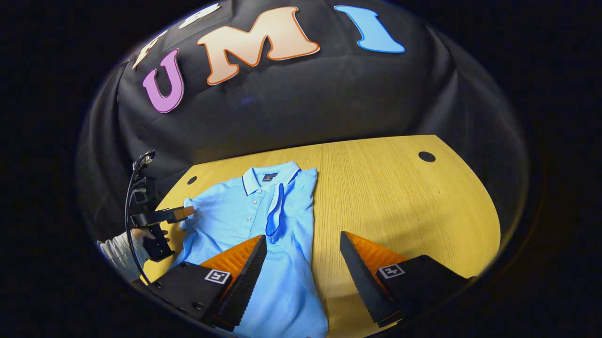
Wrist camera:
What's the camera depth reading for the light blue polo shirt near (235, 220) in cm?
30.0 centimetres.

How far is point (275, 65) from me, looking through this camera in cm?
31.2 centimetres.

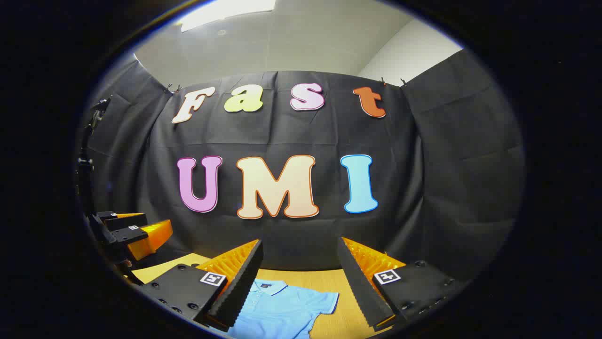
What's the camera depth reading for the collar near (267, 285) in cm?
42.6 centimetres.

How far is point (357, 116) from me, looking through this camera in cm?
74.6 centimetres.

